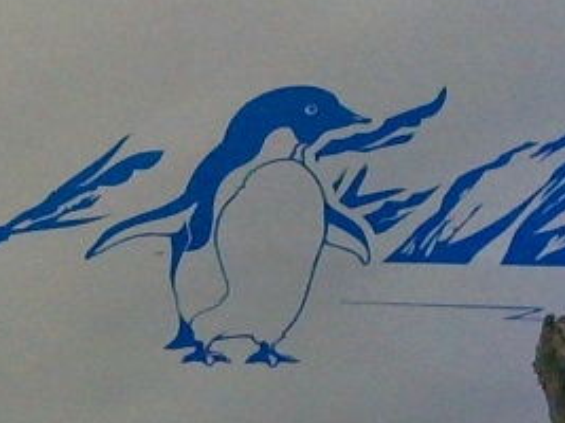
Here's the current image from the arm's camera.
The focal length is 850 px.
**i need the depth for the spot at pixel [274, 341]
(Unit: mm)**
321 mm.

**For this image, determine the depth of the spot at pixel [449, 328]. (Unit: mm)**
333 mm.

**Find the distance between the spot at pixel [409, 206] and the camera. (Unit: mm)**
301 mm.

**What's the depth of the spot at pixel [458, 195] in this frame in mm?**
301 mm.

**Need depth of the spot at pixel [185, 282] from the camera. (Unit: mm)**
303 mm.

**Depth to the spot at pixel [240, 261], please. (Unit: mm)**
304 mm.

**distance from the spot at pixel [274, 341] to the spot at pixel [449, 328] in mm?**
66 mm.

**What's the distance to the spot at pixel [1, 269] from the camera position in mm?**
293 mm.

